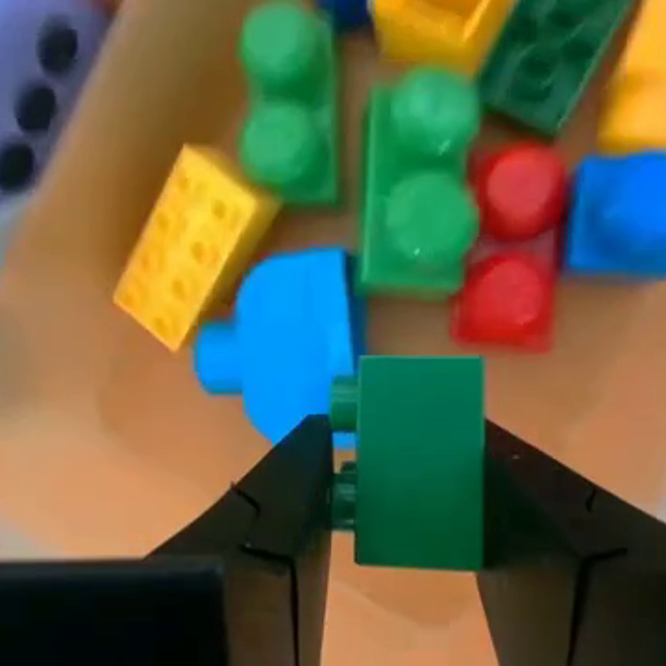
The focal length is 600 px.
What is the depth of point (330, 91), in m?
0.196
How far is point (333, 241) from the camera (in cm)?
21.6
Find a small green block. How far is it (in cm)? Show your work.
Pixel: (419, 215)
Edge pixels: (415, 294), (427, 67)
Size in the image = √((427 - 415)² + (294 - 67)²) = 227 px
Actual size ≈ 6.4 cm
Distance = focal length · actual size / size in the image = 600 · 6.4 / 227 = 16.9 cm
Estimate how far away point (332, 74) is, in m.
0.198
